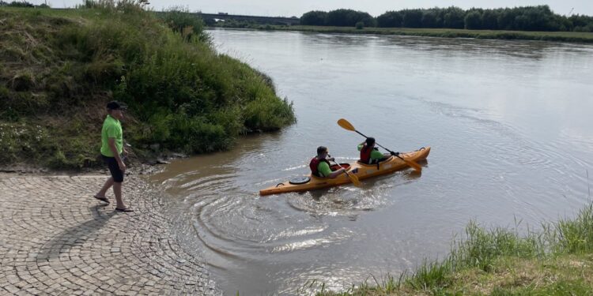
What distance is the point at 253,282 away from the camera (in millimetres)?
6031

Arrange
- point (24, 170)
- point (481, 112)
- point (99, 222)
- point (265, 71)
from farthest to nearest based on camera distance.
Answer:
point (265, 71) → point (481, 112) → point (24, 170) → point (99, 222)

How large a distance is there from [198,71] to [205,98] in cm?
95

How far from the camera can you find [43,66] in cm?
1103

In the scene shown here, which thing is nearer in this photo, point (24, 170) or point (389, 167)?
point (24, 170)

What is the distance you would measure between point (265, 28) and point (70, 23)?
67.9 metres

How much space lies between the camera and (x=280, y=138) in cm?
1316

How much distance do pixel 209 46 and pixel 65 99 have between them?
20.8ft

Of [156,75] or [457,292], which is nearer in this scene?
[457,292]

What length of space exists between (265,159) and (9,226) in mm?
5715

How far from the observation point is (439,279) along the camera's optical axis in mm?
5320

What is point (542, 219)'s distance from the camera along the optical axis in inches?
343

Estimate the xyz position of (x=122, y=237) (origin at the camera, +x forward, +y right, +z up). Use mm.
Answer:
(6590, -2301, -1179)

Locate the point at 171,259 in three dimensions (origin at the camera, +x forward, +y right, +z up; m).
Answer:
(6.28, -1.58, -1.40)

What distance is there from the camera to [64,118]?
10320mm

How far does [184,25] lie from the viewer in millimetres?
18016

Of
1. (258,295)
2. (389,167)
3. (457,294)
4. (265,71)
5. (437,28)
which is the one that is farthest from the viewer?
(437,28)

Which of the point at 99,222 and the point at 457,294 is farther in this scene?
the point at 99,222

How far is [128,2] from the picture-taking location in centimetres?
1448

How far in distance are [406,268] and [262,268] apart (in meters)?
1.92

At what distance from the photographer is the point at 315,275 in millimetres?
6289

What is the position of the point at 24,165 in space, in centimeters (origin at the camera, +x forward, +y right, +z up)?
(891, -485, -31)

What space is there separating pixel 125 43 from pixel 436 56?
28.1 m
